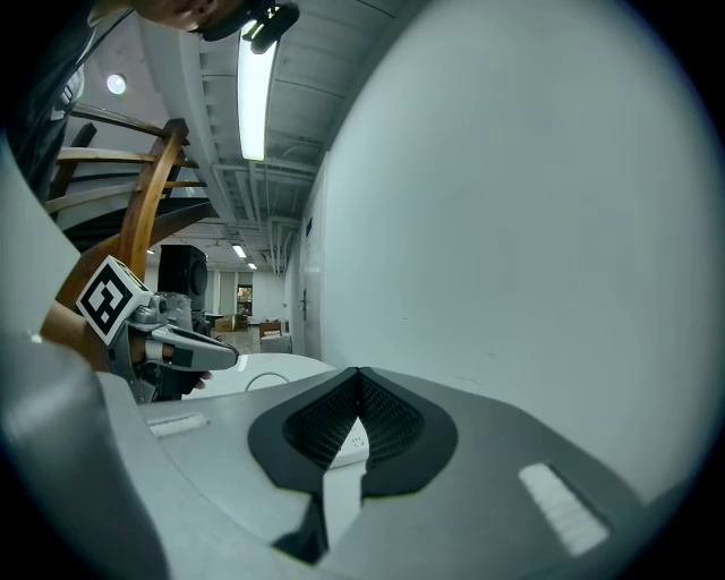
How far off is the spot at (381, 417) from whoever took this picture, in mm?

roughly 79 mm

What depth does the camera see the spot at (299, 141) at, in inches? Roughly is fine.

roughly 50 in

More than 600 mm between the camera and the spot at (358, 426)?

nope

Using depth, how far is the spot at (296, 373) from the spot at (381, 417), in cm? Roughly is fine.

roughly 66 cm

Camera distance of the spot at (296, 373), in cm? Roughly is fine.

roughly 61 cm

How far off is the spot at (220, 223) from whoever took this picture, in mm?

roughly 2345 mm

